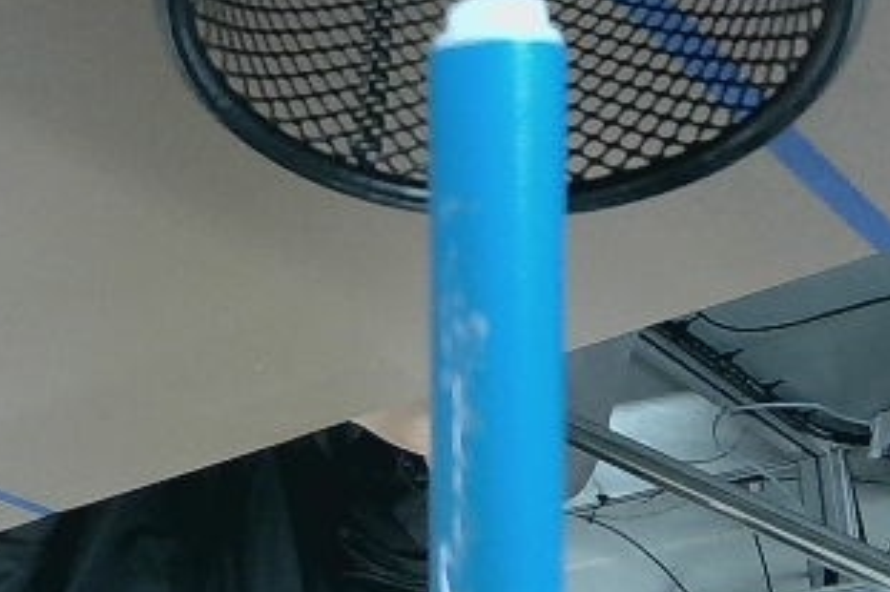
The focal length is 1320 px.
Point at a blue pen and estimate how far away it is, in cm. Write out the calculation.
Location: (496, 490)
Opposite edges: (430, 469), (562, 469)
Span in the image = 562 - 430 = 132 px
True span ≈ 1.3 cm
Distance = focal length * true span / span in the image = 1320 * 1.3 / 132 = 13.0 cm
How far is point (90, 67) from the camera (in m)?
0.334
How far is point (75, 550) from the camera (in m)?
0.891
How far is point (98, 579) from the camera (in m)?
0.896
